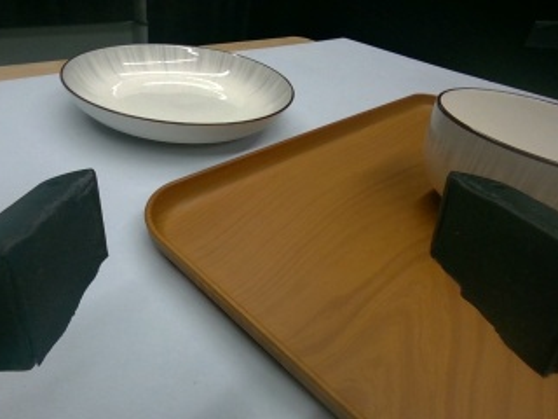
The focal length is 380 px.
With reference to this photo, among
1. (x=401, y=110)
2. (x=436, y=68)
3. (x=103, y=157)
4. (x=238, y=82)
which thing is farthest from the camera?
(x=436, y=68)

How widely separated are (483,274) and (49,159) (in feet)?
0.776

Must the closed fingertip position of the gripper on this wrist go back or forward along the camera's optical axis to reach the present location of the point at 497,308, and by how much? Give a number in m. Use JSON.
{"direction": "back", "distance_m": 0.027}

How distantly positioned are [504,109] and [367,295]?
0.584 feet

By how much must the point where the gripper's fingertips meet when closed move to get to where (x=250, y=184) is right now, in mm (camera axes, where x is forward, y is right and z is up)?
(133, -13, 12)

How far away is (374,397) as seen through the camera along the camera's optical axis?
0.460 feet

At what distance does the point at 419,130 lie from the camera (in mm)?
372

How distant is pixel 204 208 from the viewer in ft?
0.690

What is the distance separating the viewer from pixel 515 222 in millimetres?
75

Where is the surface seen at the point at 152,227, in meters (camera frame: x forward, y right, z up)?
(0.172, -0.059, -0.009)

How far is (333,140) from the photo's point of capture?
12.40 inches

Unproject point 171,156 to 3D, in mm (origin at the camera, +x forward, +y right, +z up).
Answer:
(254, -74, 37)

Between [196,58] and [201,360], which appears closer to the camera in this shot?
[201,360]

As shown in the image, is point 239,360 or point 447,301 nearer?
point 239,360

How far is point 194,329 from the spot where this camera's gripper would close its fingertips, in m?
0.072

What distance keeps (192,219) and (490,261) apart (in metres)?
0.150

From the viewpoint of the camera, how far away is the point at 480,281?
0.278 ft

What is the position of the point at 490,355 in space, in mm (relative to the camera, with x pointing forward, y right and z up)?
(166, 88, -61)

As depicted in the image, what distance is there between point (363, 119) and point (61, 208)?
31.4 centimetres

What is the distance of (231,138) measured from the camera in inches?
10.13

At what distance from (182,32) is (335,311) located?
7.759ft

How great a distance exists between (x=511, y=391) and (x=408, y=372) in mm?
40

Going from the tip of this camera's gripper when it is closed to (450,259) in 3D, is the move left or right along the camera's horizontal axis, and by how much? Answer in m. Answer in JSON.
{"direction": "right", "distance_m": 0.046}

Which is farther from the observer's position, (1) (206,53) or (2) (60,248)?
(1) (206,53)

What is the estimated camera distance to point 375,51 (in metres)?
0.644

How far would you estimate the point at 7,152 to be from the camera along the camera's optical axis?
221 millimetres

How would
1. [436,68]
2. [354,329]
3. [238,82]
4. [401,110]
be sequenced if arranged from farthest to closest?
[436,68]
[401,110]
[238,82]
[354,329]
